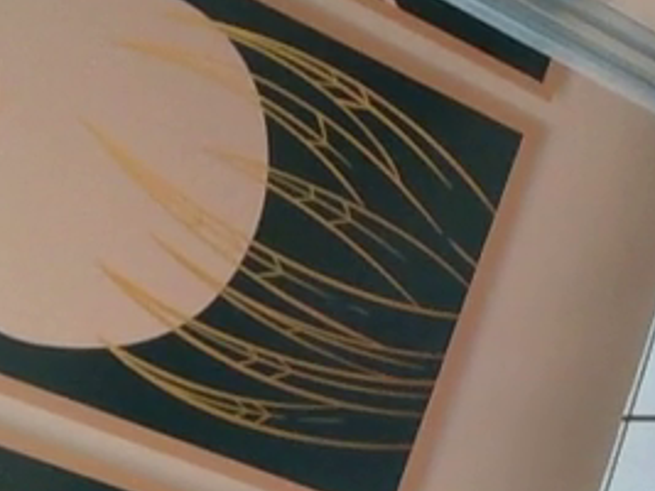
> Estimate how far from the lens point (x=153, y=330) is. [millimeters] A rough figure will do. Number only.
658
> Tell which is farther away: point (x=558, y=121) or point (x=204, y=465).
point (x=558, y=121)
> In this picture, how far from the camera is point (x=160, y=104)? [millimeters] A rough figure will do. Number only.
686
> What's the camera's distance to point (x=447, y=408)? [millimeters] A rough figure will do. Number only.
699
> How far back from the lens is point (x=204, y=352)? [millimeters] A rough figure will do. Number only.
664
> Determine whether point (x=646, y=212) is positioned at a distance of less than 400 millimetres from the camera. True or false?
false
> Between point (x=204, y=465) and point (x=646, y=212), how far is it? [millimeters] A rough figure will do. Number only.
398
